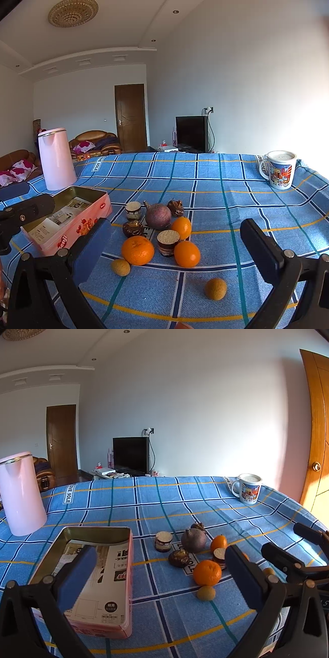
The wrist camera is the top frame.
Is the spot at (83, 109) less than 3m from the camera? nope
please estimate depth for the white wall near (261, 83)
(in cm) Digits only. 99
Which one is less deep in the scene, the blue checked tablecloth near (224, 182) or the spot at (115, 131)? blue checked tablecloth near (224, 182)
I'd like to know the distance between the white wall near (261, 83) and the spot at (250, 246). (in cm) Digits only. 140
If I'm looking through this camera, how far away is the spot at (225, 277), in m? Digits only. 0.15
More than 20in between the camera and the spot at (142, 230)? nope
